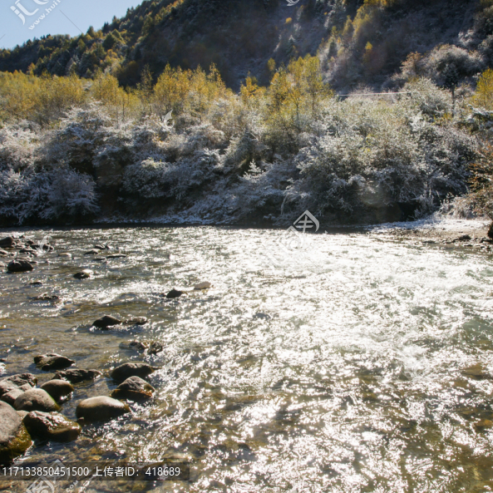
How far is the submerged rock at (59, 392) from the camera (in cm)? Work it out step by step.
Edges: (49, 380), (69, 398)
True size ≈ 33.4 cm
Size in the image = √((69 − 49)² + (398 − 380)²) = 27 px
Focal length ≈ 370 px
Distance = focal length × true size / size in the image = 370 × 33.4 / 27 = 457.7 cm
